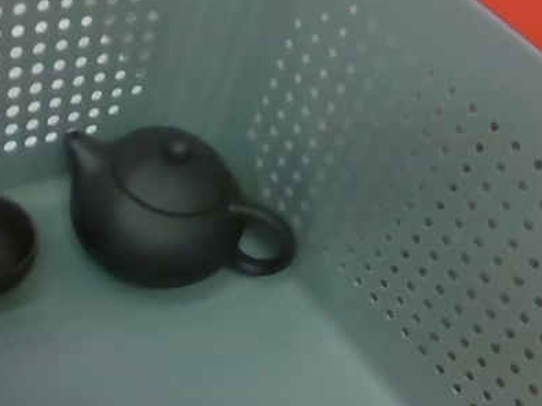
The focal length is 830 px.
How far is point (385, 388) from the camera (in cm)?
37.4
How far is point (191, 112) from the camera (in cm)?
40.4
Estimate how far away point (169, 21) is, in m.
0.362
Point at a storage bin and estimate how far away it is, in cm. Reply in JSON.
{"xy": [424, 362], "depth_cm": 35.5}
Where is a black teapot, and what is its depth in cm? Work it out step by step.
Pixel: (161, 214)
Endpoints: (177, 128), (185, 283)
Size in the image = sqrt((185 - 177)**2 + (283 - 128)**2) = 155 px
True size ~ 7.1 cm
Depth = focal length * true size / size in the image = 830 * 7.1 / 155 = 38.0 cm
